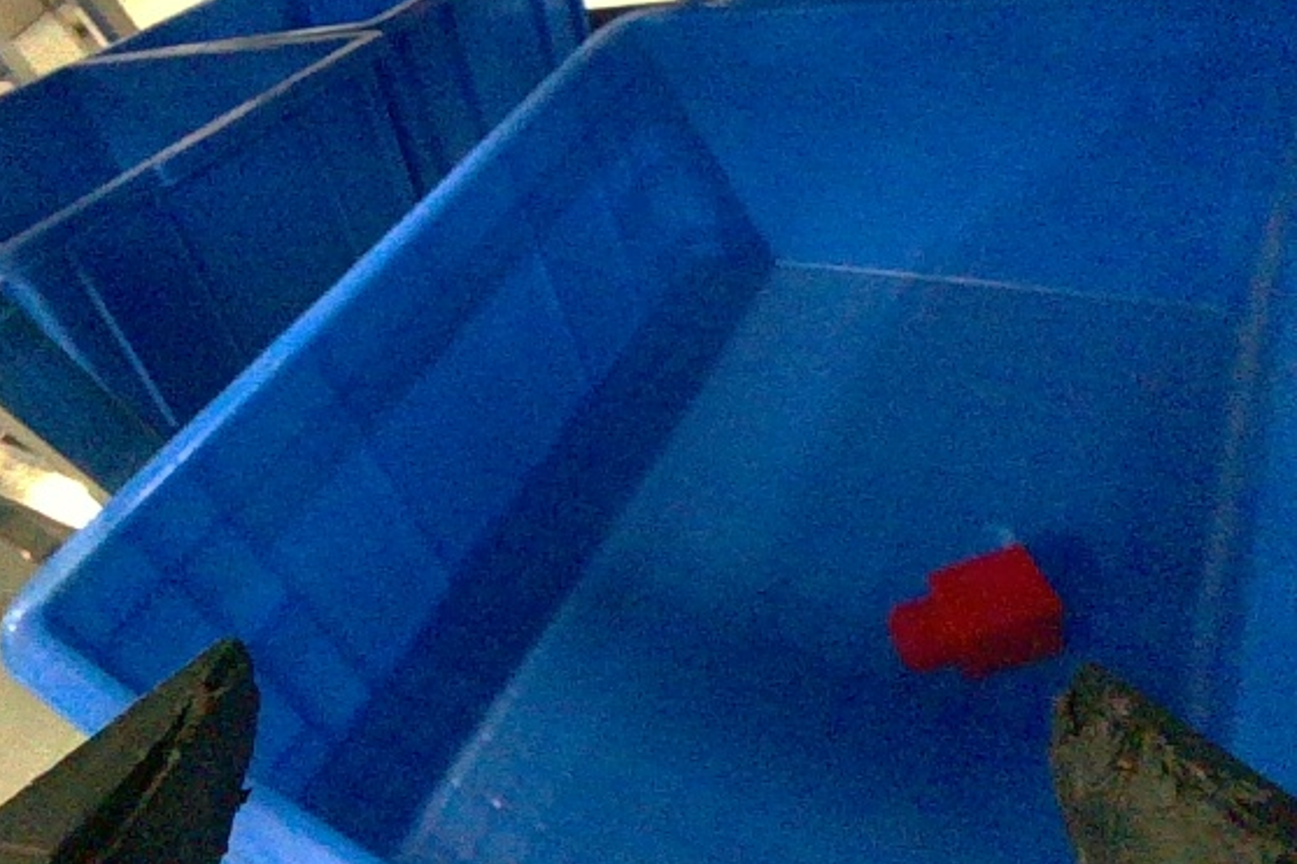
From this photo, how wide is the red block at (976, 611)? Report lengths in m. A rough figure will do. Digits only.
0.04

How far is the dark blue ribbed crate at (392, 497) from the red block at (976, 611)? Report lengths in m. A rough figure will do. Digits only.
0.24

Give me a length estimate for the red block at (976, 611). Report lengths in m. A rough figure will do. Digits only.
0.06

